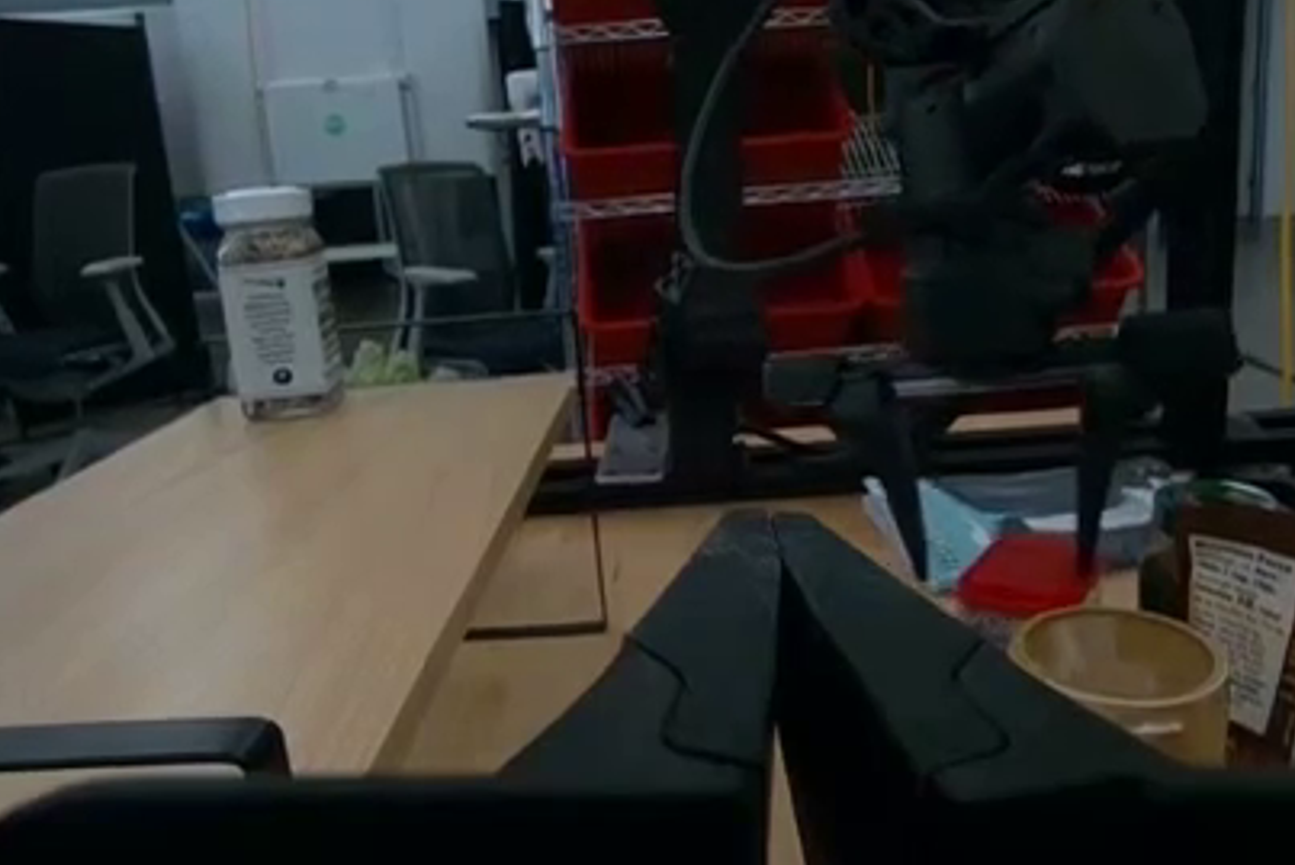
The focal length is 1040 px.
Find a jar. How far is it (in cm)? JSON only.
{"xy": [271, 255], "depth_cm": 47.4}
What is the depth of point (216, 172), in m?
4.709
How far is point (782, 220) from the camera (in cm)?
218.4
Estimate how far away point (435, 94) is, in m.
4.676
